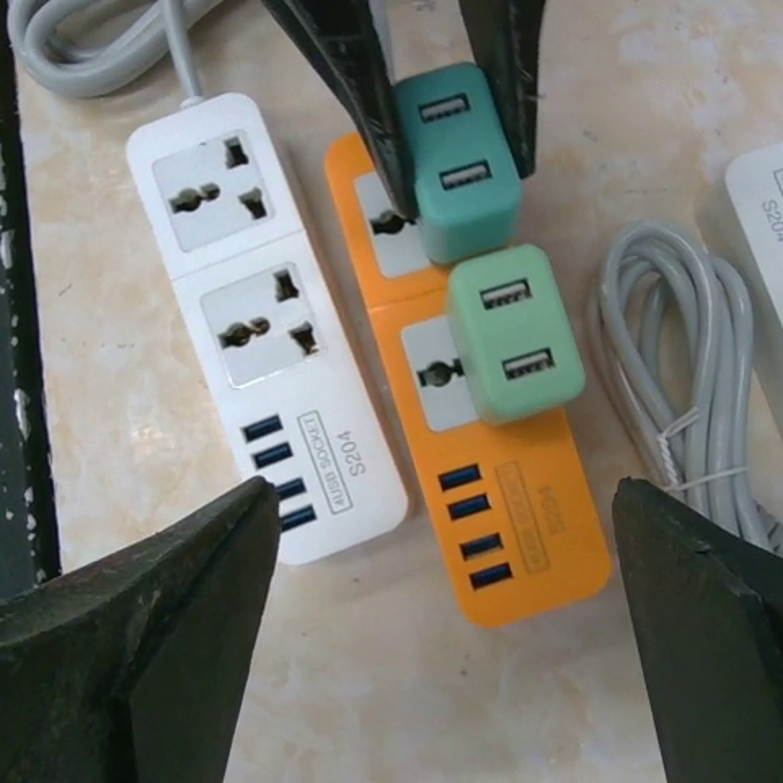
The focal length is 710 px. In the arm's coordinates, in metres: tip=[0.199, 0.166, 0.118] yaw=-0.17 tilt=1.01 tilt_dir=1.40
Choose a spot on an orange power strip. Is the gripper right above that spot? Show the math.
Orange power strip: pixel (517, 522)
Where the gripper would land: (450, 493)
Gap right in the image ≈ 0.020 m
Gap up in the image ≈ -0.008 m
Image right, in the arm's axes = (cos(yaw), sin(yaw)) = (cos(-0.17), sin(-0.17)) = (0.986, -0.169)
Image up, in the arm's axes = (-sin(yaw), cos(yaw)) = (0.169, 0.986)
Move = gap right × image right + gap up × image up = 0.020 × (0.986, -0.169) + (-0.008) × (0.169, 0.986) = (0.018, -0.011) m
New position = tip + move = (0.199, 0.166) + (0.018, -0.011) = (0.217, 0.155) m
Length of the move = √(0.018² + (-0.011)²) = 0.021 m
Lined up (within 0.02 m)? 0.021 ≥ 0.02, so no
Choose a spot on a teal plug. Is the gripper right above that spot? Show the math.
Teal plug: pixel (462, 155)
Where the gripper would land: (450, 493)
Gap right in the image ≈ 0.002 m
Gap up in the image ≈ 0.082 m
Image right, in the arm's axes = (cos(yaw), sin(yaw)) = (cos(-0.17), sin(-0.17)) = (0.986, -0.169)
Image up, in the arm's axes = (-sin(yaw), cos(yaw)) = (0.169, 0.986)
Move = gap right × image right + gap up × image up = 0.002 × (0.986, -0.169) + 0.082 × (0.169, 0.986) = (0.016, 0.081) m
New position = tip + move = (0.199, 0.166) + (0.016, 0.081) = (0.215, 0.247) m
Length of the move = √(0.016² + 0.081²) = 0.083 m
Lined up (within 0.02 m)? 0.083 ≥ 0.02, so no
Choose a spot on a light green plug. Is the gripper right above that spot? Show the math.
Light green plug: pixel (514, 335)
Where the gripper would land: (450, 493)
Gap right in the image ≈ 0.015 m
Gap up in the image ≈ 0.038 m
Image right, in the arm's axes = (cos(yaw), sin(yaw)) = (cos(-0.17), sin(-0.17)) = (0.986, -0.169)
Image up, in the arm's axes = (-sin(yaw), cos(yaw)) = (0.169, 0.986)
Move = gap right × image right + gap up × image up = 0.015 × (0.986, -0.169) + 0.038 × (0.169, 0.986) = (0.021, 0.035) m
New position = tip + move = (0.199, 0.166) + (0.021, 0.035) = (0.220, 0.201) m
Length of the move = √(0.021² + 0.035²) = 0.041 m
Lined up (within 0.02 m)? 0.041 ≥ 0.02, so no
